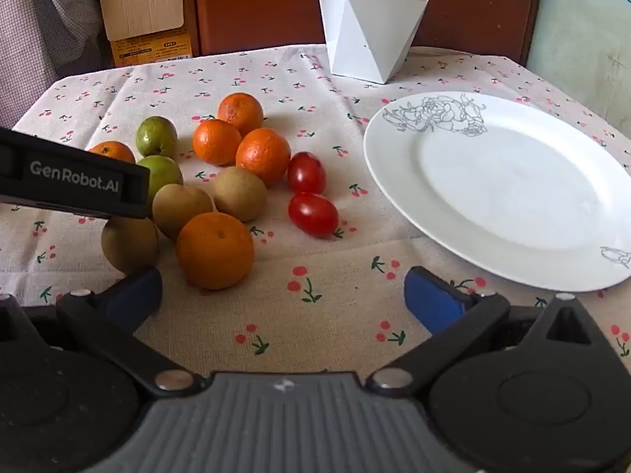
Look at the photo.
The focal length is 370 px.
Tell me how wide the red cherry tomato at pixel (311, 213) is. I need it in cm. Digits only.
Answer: 1.8
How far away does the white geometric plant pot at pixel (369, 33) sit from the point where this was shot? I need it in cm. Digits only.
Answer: 30.0
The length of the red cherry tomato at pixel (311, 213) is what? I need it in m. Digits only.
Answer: 0.025
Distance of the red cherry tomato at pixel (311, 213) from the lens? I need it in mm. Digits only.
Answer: 170
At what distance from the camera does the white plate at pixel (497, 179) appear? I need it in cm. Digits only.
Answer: 20.0
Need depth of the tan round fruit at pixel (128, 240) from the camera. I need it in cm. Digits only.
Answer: 14.4
